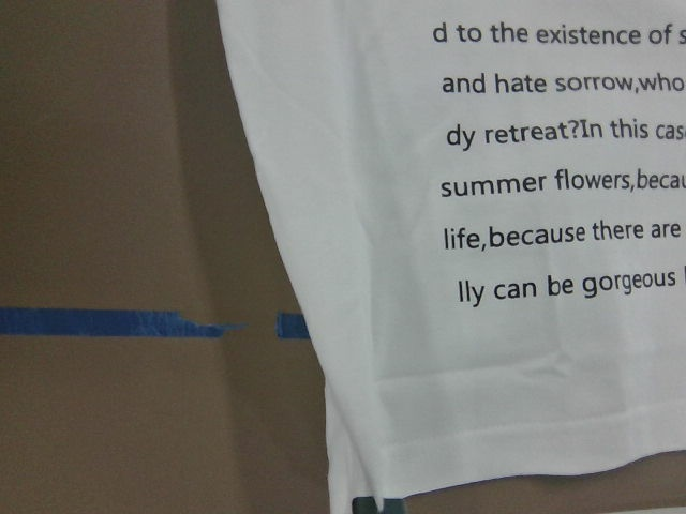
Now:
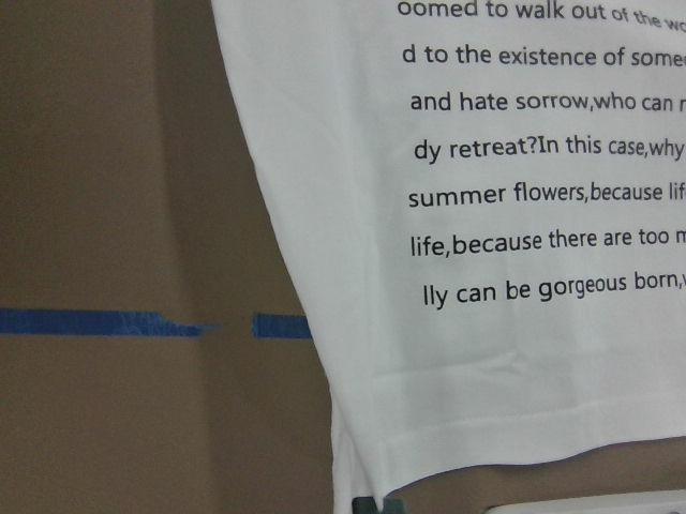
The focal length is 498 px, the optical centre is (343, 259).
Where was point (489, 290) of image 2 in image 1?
[529, 286]
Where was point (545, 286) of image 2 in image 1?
[589, 281]
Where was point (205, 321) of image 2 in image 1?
[226, 321]
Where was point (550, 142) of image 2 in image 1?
[593, 127]
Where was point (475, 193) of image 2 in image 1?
[513, 181]
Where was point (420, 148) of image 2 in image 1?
[453, 133]
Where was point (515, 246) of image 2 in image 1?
[556, 238]
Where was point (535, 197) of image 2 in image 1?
[578, 185]
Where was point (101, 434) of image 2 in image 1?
[117, 441]
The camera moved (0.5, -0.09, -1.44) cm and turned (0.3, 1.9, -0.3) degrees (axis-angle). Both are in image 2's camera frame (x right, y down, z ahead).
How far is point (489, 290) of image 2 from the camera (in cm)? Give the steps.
Match in image 1: (529, 286)
Lens distortion: small
With the camera's turn undone = (529, 286) rotated by (-0.3, -1.9, 0.3) degrees = (510, 289)
Disparity in x = 510 - 489 = 21 px
Pixels from centre = 510 - 343 = 167 px
Depth = (focal length * move right - pixels from centre * move ahead) / disparity = (498 * 0.5 - 167 * (-1.44)) / 21 = (249 - (-240.48)) / 21 = 489.48 / 21 = 23.3 cm
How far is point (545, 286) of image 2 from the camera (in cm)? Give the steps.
Match in image 1: (589, 281)
Lens distortion: small
With the camera's turn undone = (589, 281) rotated by (-0.3, -1.9, 0.3) degrees = (569, 284)
Disparity in x = 569 - 545 = 24 px
Pixels from centre = 569 - 343 = 226 px
Depth = (focal length * move right - pixels from centre * move ahead) / disparity = (498 * 0.5 - 226 * (-1.44)) / 24 = (249 - (-325.44)) / 24 = 574.44 / 24 = 23.9 cm
